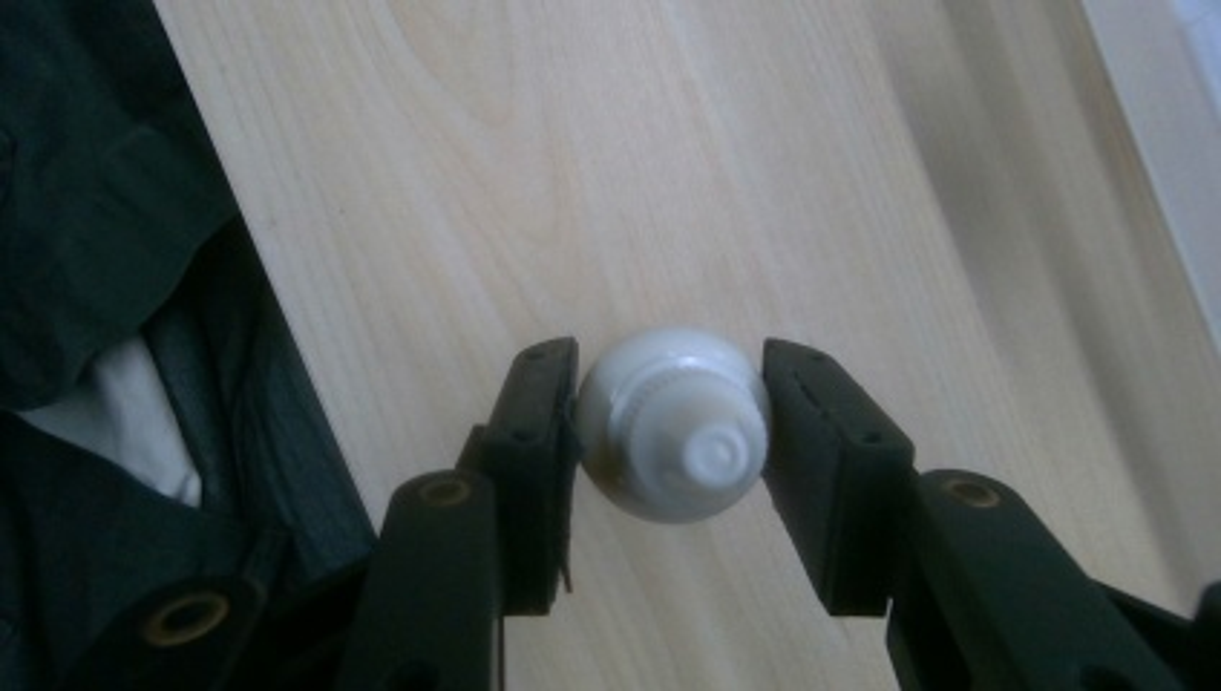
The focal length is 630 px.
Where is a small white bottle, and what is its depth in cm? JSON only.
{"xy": [672, 401], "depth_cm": 8.1}
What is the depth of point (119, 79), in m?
0.199
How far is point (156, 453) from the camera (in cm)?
21.8
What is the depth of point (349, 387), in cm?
14.3
